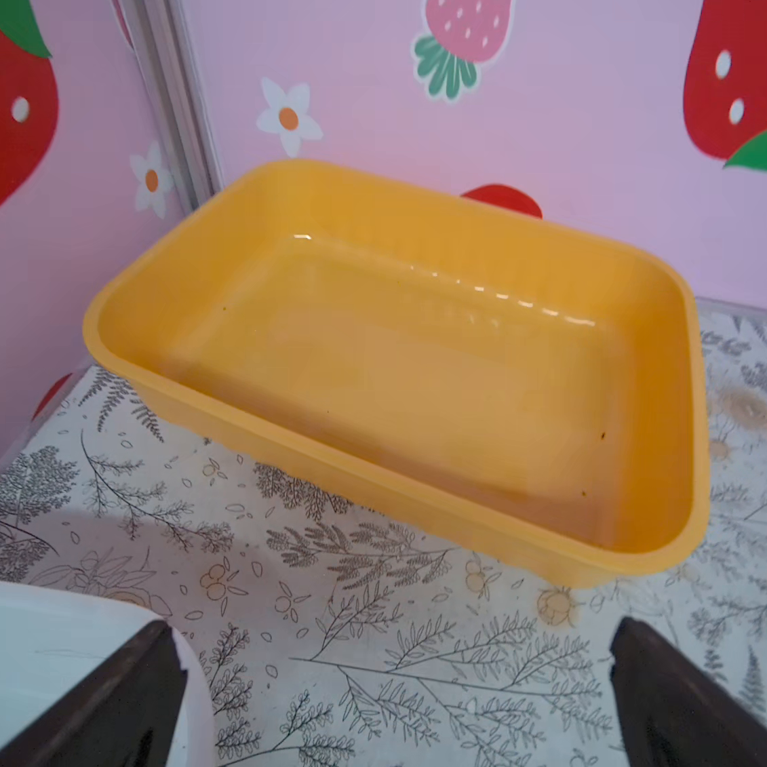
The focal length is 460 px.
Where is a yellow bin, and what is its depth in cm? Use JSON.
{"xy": [447, 355], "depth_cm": 34.7}
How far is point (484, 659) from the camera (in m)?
0.227
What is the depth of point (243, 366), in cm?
33.2
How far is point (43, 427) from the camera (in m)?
0.299
